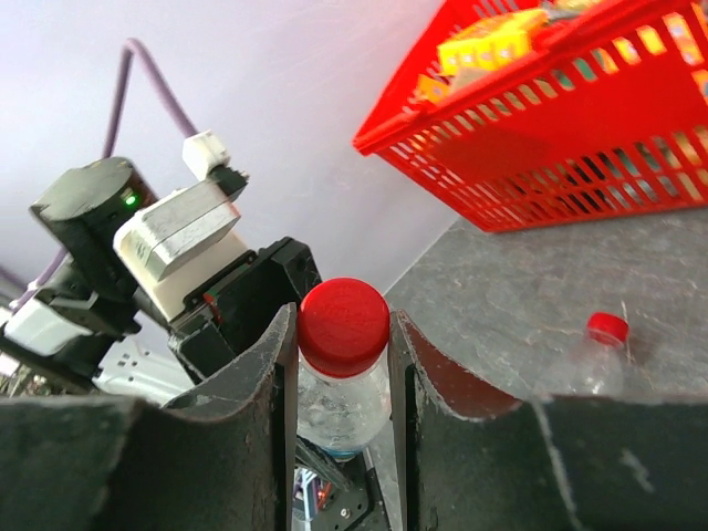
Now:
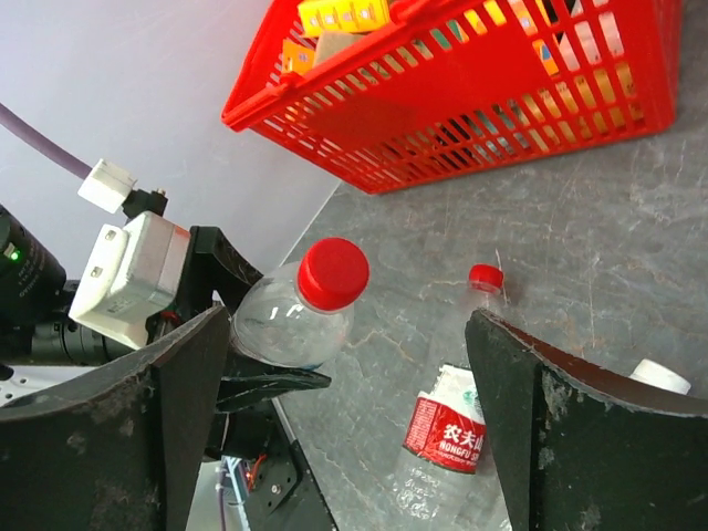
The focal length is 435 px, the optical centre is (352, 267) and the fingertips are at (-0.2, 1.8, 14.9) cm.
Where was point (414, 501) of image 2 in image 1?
out of view
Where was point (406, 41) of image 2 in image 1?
[546, 70]
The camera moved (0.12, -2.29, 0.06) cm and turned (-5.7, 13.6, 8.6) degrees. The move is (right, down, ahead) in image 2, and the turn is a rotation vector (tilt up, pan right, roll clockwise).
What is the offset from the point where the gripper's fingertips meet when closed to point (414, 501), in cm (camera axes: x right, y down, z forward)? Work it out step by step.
Same point in image 1: out of view, so can't triangulate
Depth ≈ 34.5 cm
Right of the camera ≈ 5.0 cm
Down from the camera ≈ 18.8 cm
From the fingertips = (right, down, depth) − fingertips = (5.0, 18.8, 34.5) − (-0.2, 1.8, 14.9) = (5.2, 17.0, 19.6) cm
Is that point where the fingertips would close? no
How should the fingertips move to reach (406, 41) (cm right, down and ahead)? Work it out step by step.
Same point in image 1: (546, 70)
Lens distortion: small
Without the rotation = (546, 70) rotated by (5.7, -13.6, -8.6) degrees = (406, 11)
Shift in y = 11 − 41 = -30 px
Pixels from centre = 11 − 267 = -256 px
Depth = (focal length × move down − pixels from centre × move ahead) / shift = (435 × (-2.29) − (-256) × 0.06) / (-30) = (-996.15 − (-15.36)) / (-30) = -980.79 / (-30) = 32.7 cm
Right of the camera = (x − centre x) × depth / focal length = (406 − 352) × 32.7 / 435 = 4.1 cm
Down from the camera = (y − centre y) × depth / focal length = (41 − 267) × 32.7 / 435 = -17.0 cm
From the fingertips = (right, down, depth) − fingertips = (4.1, -17.0, 32.7) − (-0.2, 1.8, 14.9) = (4.3, -18.8, 17.8) cm
Is that point where the fingertips would close? no
